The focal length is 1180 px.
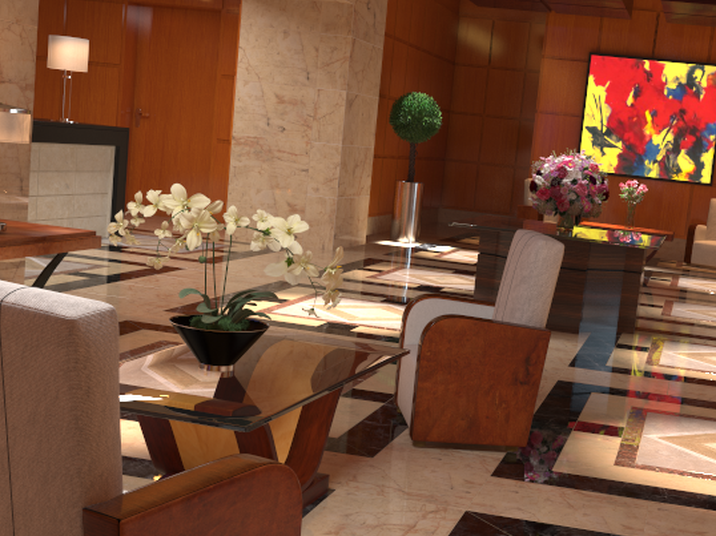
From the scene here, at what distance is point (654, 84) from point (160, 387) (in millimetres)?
14258

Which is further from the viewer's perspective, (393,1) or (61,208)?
(393,1)

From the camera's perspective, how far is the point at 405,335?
5689 millimetres

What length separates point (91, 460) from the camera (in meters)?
2.30

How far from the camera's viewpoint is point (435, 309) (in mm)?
5672

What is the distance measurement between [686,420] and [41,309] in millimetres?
4577

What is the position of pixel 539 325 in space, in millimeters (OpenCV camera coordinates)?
(805, 253, 5178)

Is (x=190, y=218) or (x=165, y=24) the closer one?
(x=190, y=218)

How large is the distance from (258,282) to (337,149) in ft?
11.7

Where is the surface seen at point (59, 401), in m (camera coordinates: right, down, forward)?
(-0.56, 0.25, 2.28)

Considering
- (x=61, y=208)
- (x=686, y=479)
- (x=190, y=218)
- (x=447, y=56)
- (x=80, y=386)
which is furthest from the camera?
(x=447, y=56)

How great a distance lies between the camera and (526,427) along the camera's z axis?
5141 mm

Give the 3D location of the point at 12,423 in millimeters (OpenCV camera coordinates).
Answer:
(-670, 306, 2379)

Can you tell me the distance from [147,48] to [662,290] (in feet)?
24.5

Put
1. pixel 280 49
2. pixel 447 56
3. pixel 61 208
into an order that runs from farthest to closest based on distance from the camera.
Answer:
pixel 447 56 > pixel 280 49 > pixel 61 208

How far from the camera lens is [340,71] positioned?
13.3 m

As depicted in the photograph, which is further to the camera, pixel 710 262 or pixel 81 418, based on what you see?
pixel 710 262

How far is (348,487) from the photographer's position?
177 inches

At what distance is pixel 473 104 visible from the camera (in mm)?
19826

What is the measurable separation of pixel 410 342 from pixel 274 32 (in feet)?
27.6

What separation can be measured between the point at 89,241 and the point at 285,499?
15.3ft

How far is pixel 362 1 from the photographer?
13.5 m

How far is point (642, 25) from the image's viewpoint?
1683cm
